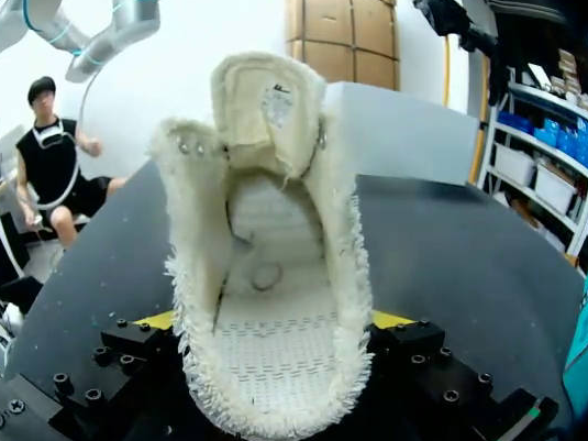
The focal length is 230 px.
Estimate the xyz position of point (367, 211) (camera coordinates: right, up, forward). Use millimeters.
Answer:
(80, 10, 245)

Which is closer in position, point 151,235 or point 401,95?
point 151,235

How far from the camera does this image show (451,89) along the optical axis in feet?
3.331

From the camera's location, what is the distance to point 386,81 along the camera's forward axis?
135.0 centimetres

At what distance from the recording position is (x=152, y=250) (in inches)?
6.47

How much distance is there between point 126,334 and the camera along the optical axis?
0.191ft

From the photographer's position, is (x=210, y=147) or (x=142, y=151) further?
(x=142, y=151)

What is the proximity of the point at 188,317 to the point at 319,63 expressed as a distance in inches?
60.82

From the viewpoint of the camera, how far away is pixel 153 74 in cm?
109.4

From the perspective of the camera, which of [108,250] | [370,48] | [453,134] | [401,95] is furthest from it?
[370,48]

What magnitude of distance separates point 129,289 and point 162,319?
73 mm

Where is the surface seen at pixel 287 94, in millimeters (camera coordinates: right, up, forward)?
(-3, 80, 133)

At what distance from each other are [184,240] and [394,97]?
35.1 cm

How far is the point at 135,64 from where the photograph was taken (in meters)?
1.016

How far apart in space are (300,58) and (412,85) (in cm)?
80.9

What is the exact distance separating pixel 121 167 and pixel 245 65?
5.670ft

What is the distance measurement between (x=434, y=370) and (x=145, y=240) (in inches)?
8.56

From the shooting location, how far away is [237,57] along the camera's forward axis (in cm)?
12.0

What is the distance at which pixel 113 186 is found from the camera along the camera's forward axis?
979 millimetres

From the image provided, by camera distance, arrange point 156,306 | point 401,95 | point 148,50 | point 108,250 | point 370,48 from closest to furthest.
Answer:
point 156,306
point 108,250
point 401,95
point 148,50
point 370,48

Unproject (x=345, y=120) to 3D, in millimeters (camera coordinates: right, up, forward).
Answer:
(78, 148, 318)

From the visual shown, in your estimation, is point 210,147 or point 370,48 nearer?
point 210,147

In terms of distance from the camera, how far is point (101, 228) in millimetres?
187
